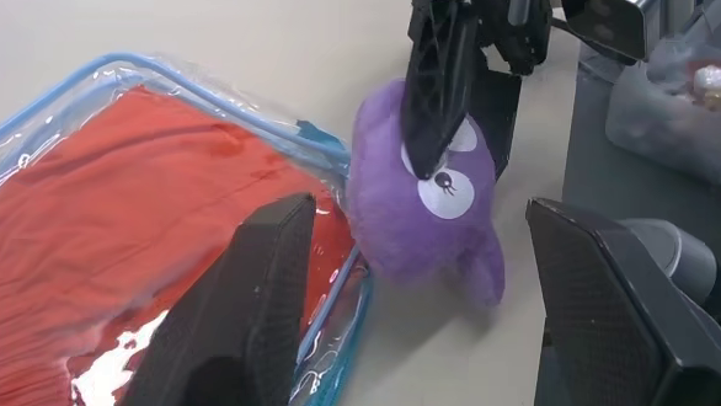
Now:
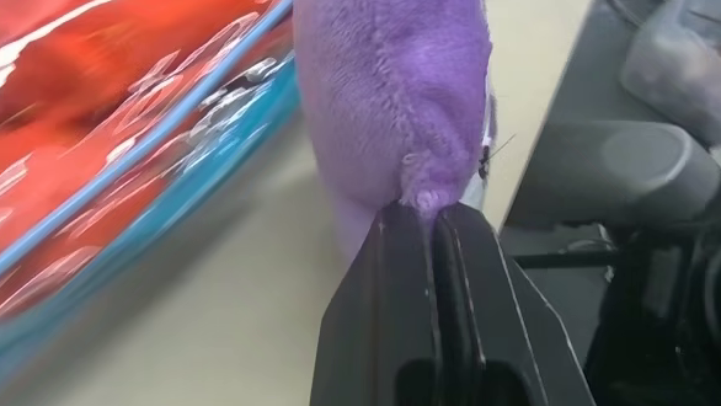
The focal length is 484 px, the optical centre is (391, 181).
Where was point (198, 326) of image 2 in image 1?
out of view
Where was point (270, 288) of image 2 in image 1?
out of view
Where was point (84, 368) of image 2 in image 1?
out of view
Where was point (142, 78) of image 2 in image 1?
hidden
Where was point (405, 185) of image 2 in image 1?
moved
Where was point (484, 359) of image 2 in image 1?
on the gripper
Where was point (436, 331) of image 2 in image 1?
on the gripper
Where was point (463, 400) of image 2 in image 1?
on the gripper
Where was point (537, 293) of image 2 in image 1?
on the gripper
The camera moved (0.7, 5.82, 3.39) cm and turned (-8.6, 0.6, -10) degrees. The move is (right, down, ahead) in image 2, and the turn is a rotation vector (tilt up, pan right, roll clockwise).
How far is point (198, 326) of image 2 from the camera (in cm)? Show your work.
Match in image 1: out of view, so can't triangulate
Depth ≈ 16.2 cm
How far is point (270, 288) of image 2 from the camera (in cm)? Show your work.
Match in image 1: out of view, so can't triangulate
Depth ≈ 17.2 cm
